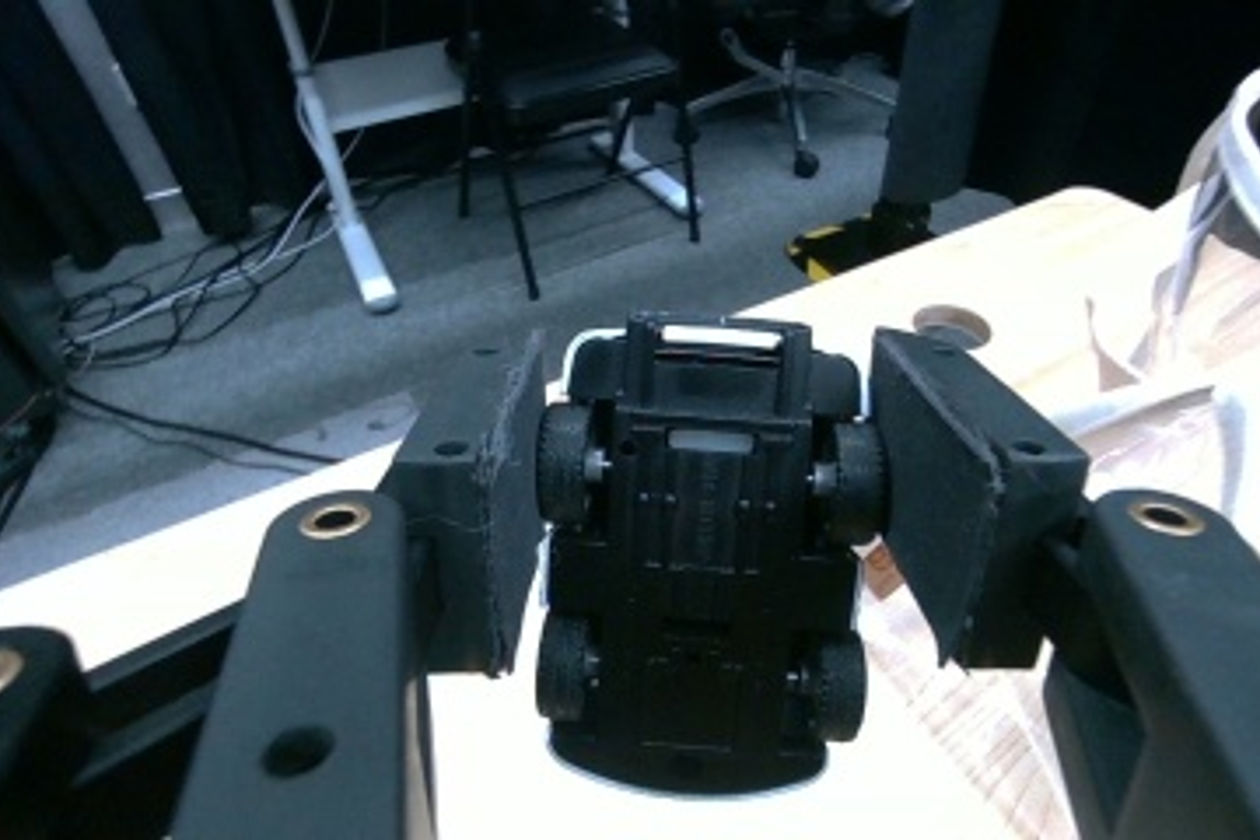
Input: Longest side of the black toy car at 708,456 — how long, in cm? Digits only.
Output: 7.0
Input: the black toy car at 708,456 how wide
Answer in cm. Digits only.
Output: 4.2
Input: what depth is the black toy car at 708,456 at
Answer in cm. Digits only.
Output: 10.1
